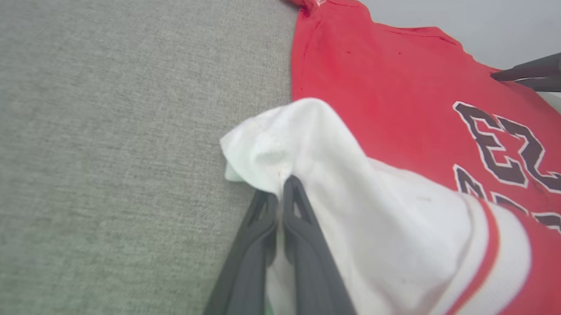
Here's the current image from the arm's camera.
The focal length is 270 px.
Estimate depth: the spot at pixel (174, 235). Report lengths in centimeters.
Close to 9.8 cm.
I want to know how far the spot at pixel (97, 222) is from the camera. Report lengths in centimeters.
Maybe 9.4 cm.
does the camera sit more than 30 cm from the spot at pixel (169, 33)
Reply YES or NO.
NO
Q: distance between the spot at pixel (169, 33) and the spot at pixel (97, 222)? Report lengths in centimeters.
Just about 12.7 cm.
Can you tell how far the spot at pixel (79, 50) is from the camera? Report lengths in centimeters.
Its depth is about 13.9 cm.
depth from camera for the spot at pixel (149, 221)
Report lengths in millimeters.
Its depth is about 99 mm.
